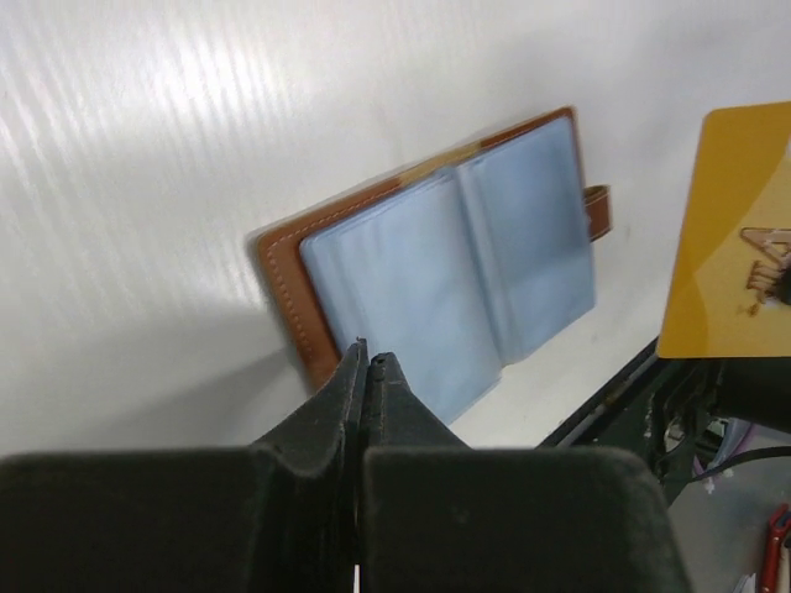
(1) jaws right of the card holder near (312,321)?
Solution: Yes
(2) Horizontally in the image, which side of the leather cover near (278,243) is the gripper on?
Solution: Right
